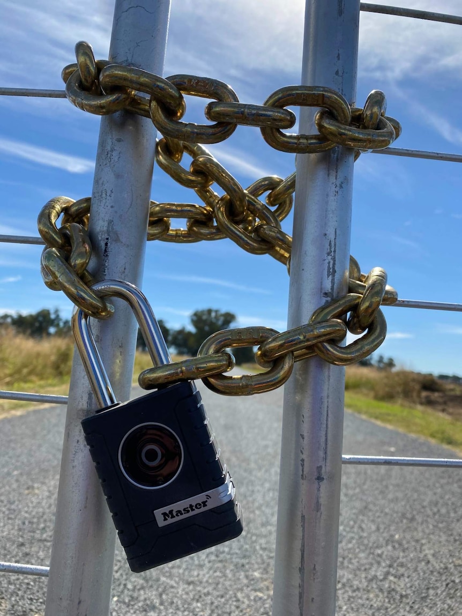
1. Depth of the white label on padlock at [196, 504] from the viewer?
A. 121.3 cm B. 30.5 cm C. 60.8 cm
B.
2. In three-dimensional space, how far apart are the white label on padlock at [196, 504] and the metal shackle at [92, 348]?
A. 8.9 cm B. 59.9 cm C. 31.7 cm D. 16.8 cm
A.
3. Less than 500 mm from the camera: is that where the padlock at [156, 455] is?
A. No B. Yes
B.
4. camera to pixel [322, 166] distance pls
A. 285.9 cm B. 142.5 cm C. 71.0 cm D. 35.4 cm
D.
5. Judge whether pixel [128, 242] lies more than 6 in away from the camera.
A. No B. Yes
B.
